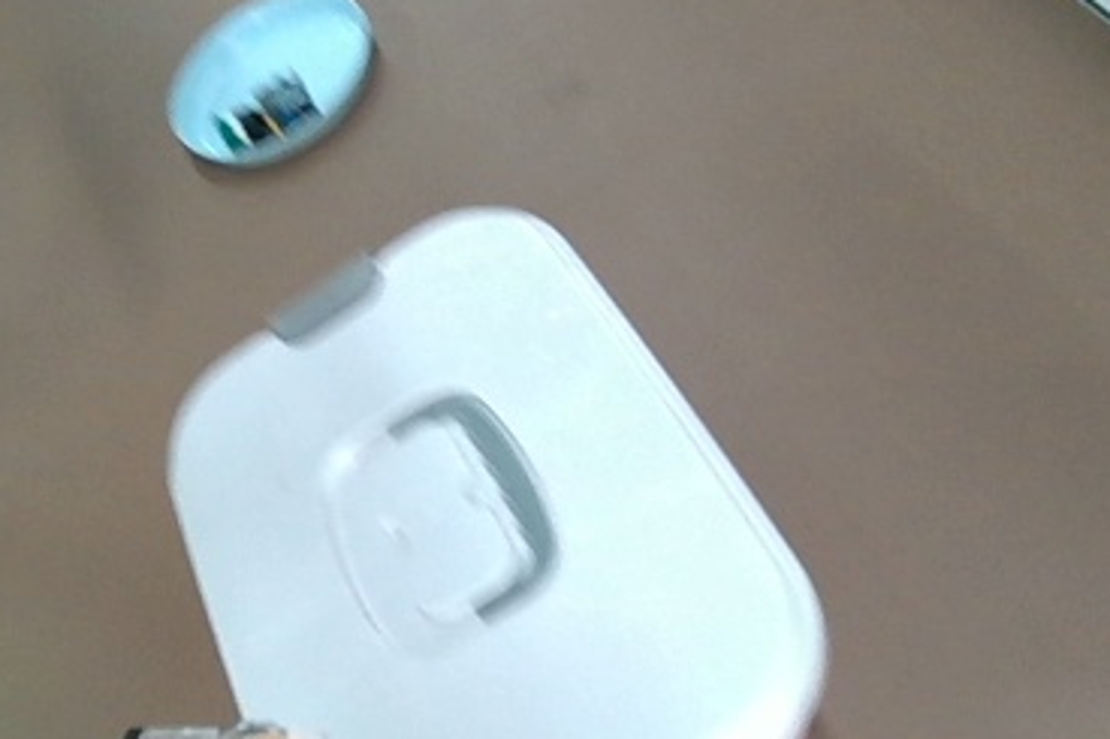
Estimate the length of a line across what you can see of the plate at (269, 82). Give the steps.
Actual size ≈ 18.4 cm
Edge pixels: (198, 154), (351, 1)
Size in the image = √((351 − 198)² + (154 − 1)²) = 216 px
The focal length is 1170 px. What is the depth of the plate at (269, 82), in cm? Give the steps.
Depth = focal length × actual size ÷ size in the image = 1170 × 18.4 ÷ 216 = 99.7 cm
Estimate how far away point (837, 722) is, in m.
0.574
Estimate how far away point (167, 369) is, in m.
0.873
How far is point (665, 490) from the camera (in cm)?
49.2
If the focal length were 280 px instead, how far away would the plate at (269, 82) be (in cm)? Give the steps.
Depth = focal length × actual size ÷ size in the image = 280 × 18.4 ÷ 216 = 23.9 cm
